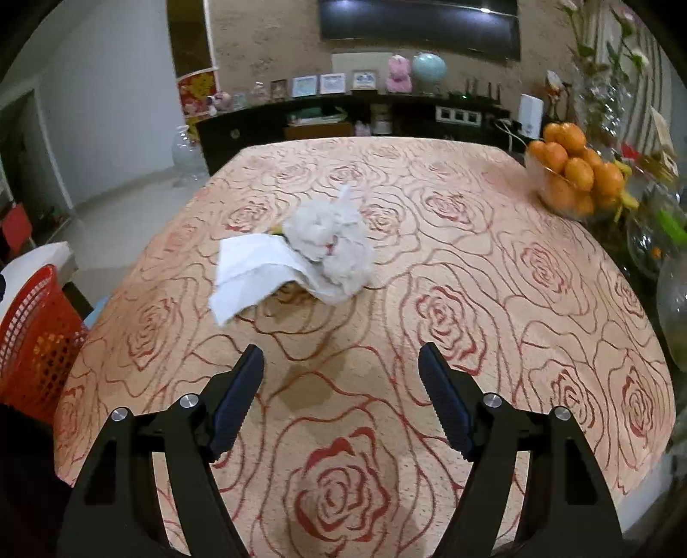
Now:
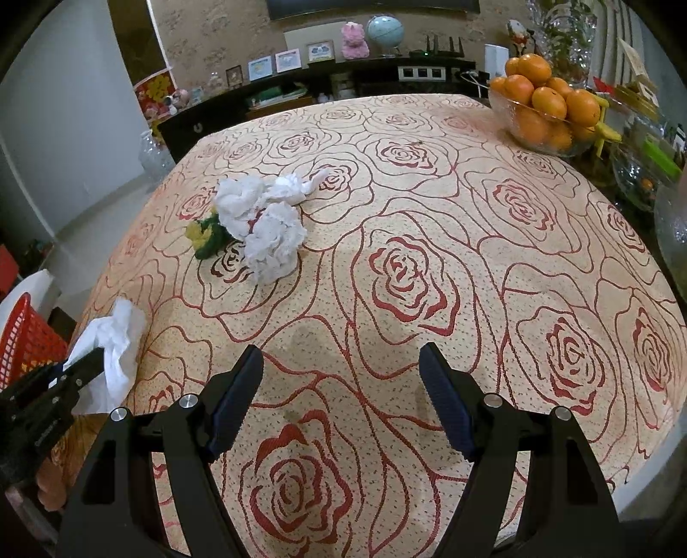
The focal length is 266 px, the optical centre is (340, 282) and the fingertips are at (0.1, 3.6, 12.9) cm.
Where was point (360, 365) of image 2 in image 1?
[404, 392]
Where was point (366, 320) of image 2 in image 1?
[411, 356]
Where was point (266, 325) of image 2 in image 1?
[322, 349]
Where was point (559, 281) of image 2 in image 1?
[566, 339]
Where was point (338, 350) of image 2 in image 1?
[387, 378]
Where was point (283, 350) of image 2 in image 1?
[337, 373]
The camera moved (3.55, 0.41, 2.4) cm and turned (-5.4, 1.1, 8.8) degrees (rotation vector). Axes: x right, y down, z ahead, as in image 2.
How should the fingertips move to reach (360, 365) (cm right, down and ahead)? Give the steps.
Match in image 1: (404, 392)
Lens distortion: too large to triangulate
Depth by eye: about 13.5 cm
Right of the camera = (x - centre x) * depth / focal length = (360 - 340) * 13.5 / 266 = 1.0 cm
Down from the camera = (y - centre y) * depth / focal length = (365 - 282) * 13.5 / 266 = 4.2 cm
Offset = (right, down, depth) - fingertips = (1.0, 4.2, 13.5) - (0.1, 3.6, 12.9) = (0.9, 0.6, 0.6) cm
Is that point where the fingertips would close? yes
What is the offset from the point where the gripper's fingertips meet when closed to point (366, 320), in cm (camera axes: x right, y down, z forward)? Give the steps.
Match in image 1: (411, 356)
Lens distortion: too large to triangulate
Depth by eye: about 15.1 cm
Right of the camera = (x - centre x) * depth / focal length = (366 - 340) * 15.1 / 266 = 1.5 cm
Down from the camera = (y - centre y) * depth / focal length = (320 - 282) * 15.1 / 266 = 2.2 cm
Offset = (right, down, depth) - fingertips = (1.5, 2.2, 15.1) - (0.1, 3.6, 12.9) = (1.4, -1.4, 2.2) cm
Is that point where the fingertips would close? no
